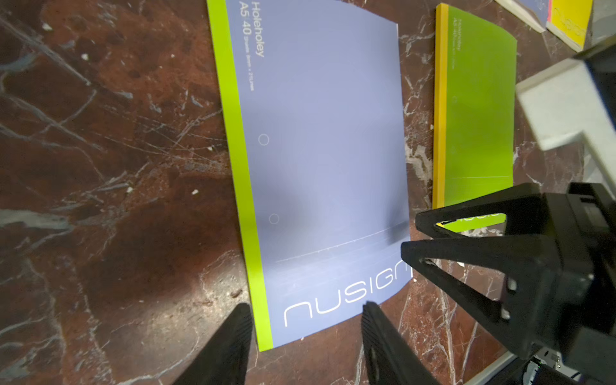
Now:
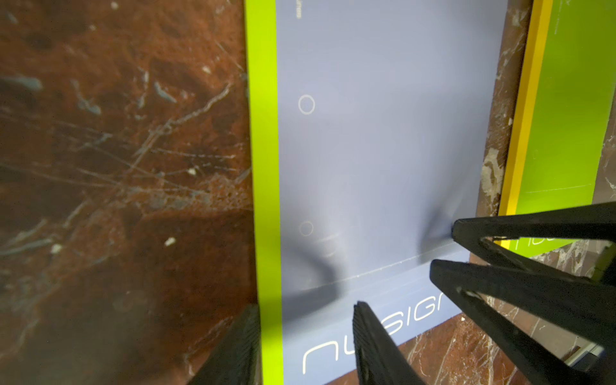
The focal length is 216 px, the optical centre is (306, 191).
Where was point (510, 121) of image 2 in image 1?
[432, 127]
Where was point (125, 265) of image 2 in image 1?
[167, 204]
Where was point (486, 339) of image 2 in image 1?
[439, 301]
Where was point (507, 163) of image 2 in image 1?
[433, 157]
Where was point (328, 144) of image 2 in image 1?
[296, 135]
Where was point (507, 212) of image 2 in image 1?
[438, 193]
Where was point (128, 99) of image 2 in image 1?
[176, 105]
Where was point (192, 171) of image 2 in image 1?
[210, 148]
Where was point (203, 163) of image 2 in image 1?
[217, 144]
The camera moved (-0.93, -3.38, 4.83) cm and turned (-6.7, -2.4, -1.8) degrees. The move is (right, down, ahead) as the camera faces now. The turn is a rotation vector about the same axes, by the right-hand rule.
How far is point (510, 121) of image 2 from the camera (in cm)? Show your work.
In image 1: (432, 127)
Lens distortion: small
With the camera's turn undone = (432, 127) rotated by (6.7, 2.4, 1.8) degrees = (453, 101)
Parallax in x = 453 - 510 = -57 px
Pixels from centre = 453 - 306 = 147 px
Depth = (focal length × move right - pixels from centre × move ahead) / parallax = (216 × (-0.93) - 147 × 4.83) / (-57) = (-200.88 - 710.01) / (-57) = -910.89 / (-57) = 16.0 cm
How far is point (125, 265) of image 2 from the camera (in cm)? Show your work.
In image 1: (167, 204)
Lens distortion: small
With the camera's turn undone = (167, 204) rotated by (6.7, 2.4, 1.8) degrees = (179, 175)
Parallax in y = 175 - 265 = -90 px
Pixels from centre = 175 - 191 = -16 px
Depth = (focal length × move down - pixels from centre × move ahead) / parallax = (216 × (-3.38) - (-16) × 4.83) / (-90) = (-730.08 - (-77.28)) / (-90) = -652.8 / (-90) = 7.3 cm
